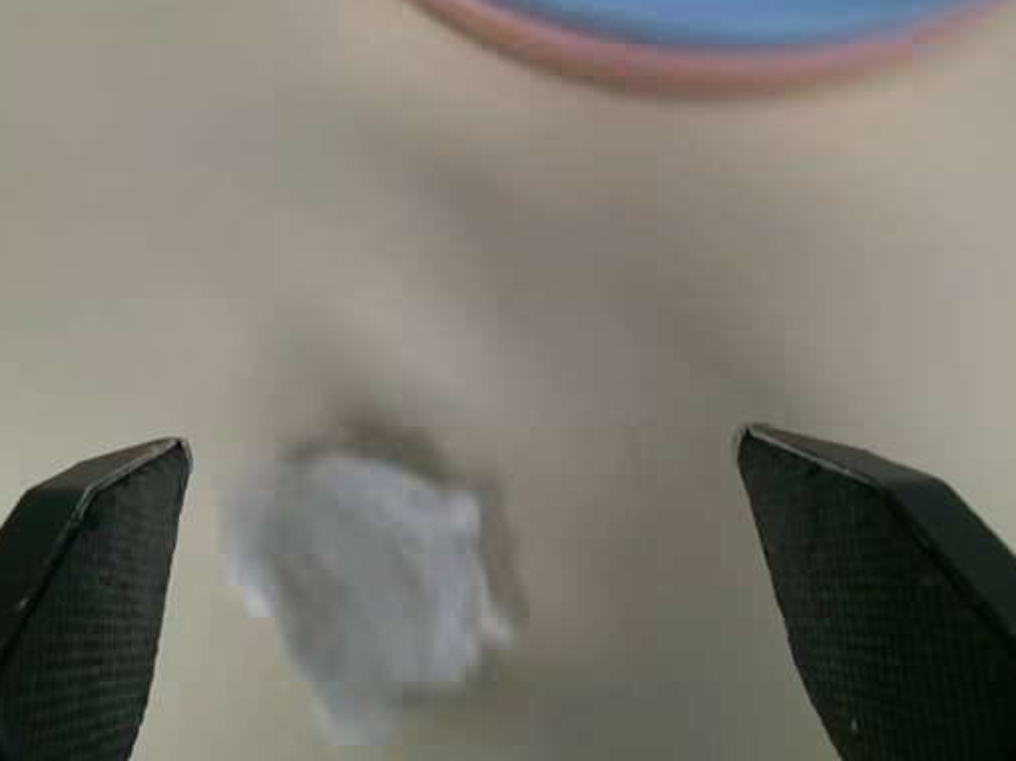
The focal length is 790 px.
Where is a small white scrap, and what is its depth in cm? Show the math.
Location: (351, 574)
Endpoints: (303, 462), (452, 690)
Size in the image = sqrt((452 - 303)^2 + (690 - 462)^2) = 272 px
True size ≈ 5.1 cm
Distance = focal length * true size / size in the image = 790 * 5.1 / 272 = 14.8 cm
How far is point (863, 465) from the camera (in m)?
0.077
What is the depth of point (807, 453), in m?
0.085
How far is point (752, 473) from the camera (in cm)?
9.7
